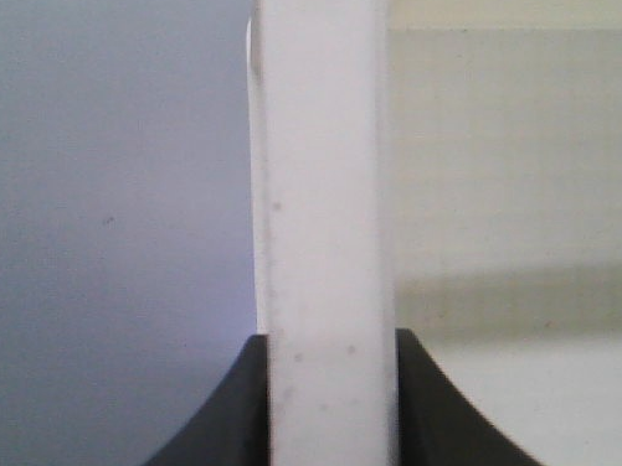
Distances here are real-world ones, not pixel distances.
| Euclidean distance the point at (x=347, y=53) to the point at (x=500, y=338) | 24.4 centimeters |
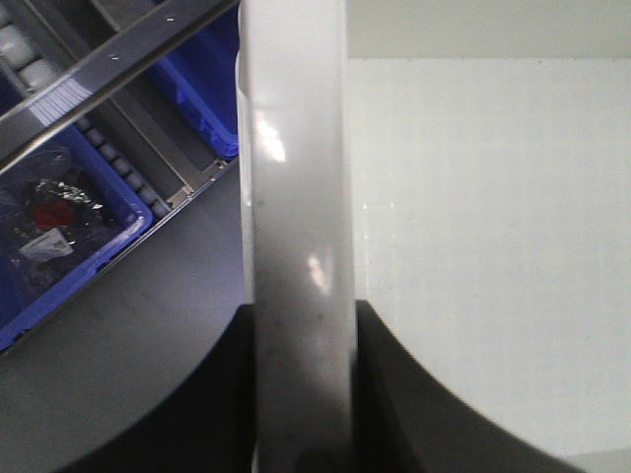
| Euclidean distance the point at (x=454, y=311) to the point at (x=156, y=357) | 85.1 centimeters |
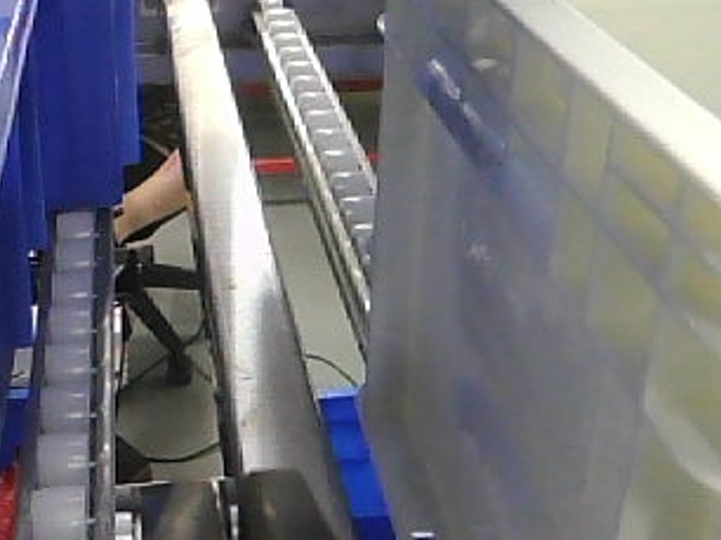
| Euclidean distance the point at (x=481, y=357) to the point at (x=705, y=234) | 15.5 centimeters |
